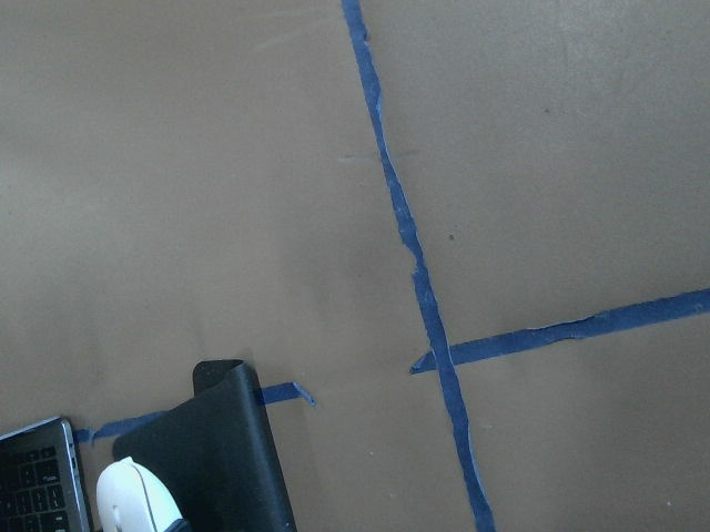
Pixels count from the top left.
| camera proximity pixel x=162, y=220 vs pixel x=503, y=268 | pixel x=503, y=268 |
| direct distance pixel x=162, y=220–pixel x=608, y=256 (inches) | 10.7 |
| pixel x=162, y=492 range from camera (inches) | 11.1 |
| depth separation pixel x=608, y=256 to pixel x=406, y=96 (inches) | 1.7 |
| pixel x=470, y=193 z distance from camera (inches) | 10.2 |
